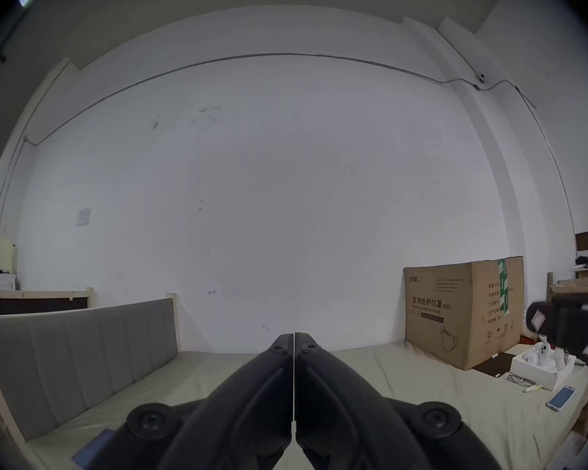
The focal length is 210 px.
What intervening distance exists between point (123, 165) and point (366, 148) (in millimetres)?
2033

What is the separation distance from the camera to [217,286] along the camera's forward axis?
1.195 m

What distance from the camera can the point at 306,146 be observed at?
140.1cm

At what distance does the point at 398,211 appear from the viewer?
1.329m

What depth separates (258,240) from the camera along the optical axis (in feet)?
4.138

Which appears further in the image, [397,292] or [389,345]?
[397,292]

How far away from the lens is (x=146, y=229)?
124.8cm

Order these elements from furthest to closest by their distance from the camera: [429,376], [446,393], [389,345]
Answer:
[389,345]
[429,376]
[446,393]

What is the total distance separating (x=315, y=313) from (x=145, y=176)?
1.631 metres

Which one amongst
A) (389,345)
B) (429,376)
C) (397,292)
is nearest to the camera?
(429,376)

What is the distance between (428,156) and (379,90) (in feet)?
2.588

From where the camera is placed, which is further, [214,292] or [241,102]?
[241,102]

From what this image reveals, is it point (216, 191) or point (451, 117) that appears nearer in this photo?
point (216, 191)

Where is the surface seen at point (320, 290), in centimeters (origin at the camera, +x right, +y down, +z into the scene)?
(16.0, 33.7, 121.3)

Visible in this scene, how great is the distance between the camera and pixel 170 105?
148.8 centimetres

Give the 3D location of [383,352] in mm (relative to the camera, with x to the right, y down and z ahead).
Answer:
(519, 668, 985)

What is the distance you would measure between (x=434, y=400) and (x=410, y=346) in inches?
24.56

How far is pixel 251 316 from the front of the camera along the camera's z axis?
1.167m

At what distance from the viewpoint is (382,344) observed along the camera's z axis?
1.123 m

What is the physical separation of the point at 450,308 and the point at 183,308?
1.530 meters

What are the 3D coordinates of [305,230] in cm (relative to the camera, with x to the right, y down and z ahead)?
(6.9, -2.6, 128.2)

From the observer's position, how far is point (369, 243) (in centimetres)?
128.0

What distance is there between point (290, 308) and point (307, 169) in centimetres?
91.4
